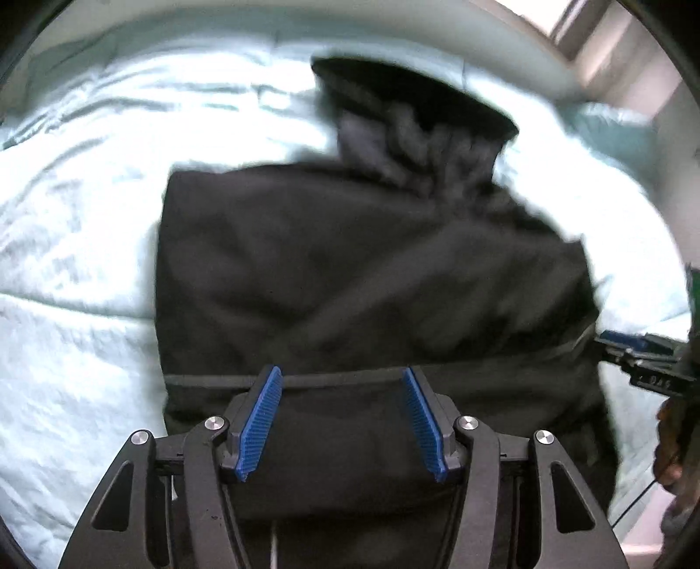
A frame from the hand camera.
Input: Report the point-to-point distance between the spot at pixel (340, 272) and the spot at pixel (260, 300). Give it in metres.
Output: 0.052
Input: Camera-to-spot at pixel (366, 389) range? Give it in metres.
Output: 0.161
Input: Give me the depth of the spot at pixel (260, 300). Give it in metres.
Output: 0.160
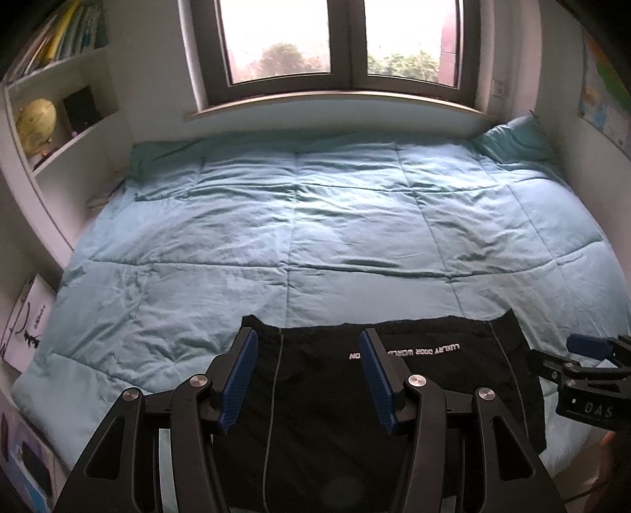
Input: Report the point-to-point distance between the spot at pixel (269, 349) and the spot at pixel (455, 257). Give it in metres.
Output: 0.484
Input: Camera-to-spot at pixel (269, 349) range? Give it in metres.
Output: 0.347
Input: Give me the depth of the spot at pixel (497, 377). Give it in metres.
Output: 0.267
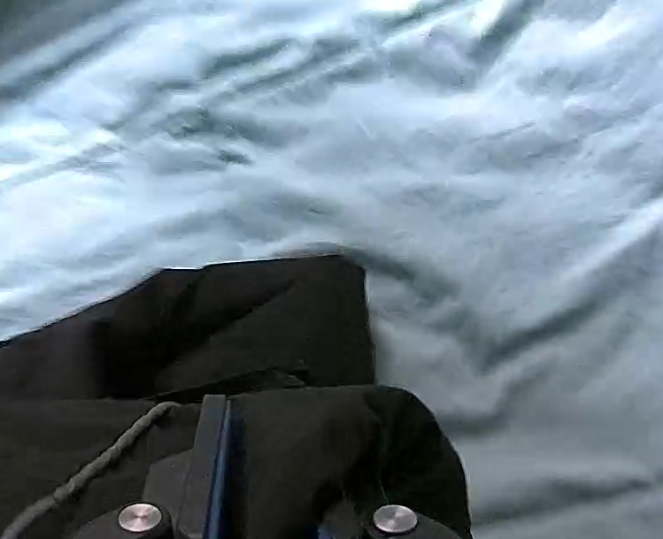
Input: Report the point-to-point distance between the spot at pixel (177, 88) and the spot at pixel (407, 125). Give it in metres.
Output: 0.192
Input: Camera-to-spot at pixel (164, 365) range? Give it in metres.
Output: 0.253
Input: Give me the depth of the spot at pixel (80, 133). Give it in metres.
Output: 0.427
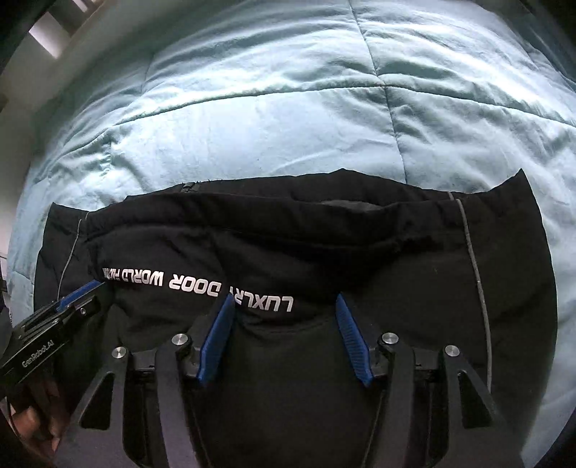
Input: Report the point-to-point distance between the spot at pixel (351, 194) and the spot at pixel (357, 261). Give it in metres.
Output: 0.043
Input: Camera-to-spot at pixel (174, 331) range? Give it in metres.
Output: 0.106
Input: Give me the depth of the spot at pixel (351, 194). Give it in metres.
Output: 0.128
